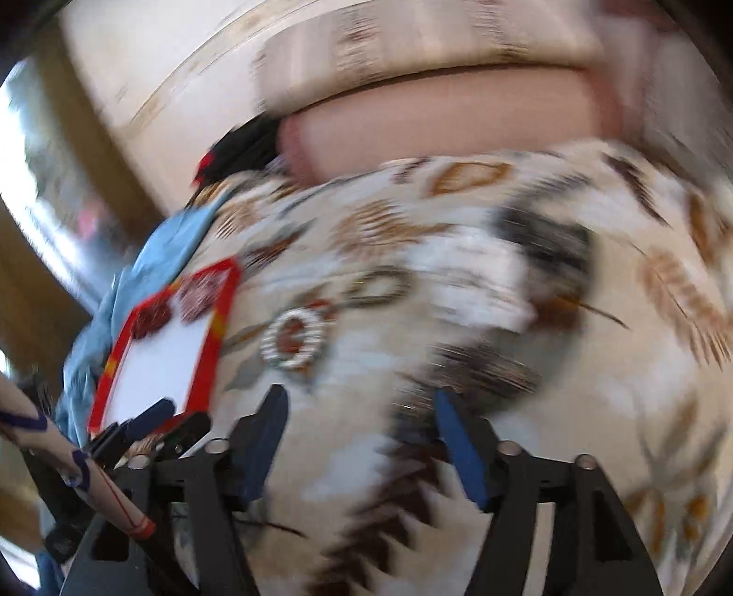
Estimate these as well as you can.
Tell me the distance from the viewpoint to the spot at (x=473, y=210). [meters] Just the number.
0.324
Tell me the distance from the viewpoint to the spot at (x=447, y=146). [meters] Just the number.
0.493
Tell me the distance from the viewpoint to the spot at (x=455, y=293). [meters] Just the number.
0.211
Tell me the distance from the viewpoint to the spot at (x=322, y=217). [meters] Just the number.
0.435
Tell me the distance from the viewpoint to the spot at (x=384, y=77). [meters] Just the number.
0.425
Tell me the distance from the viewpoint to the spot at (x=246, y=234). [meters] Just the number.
0.506
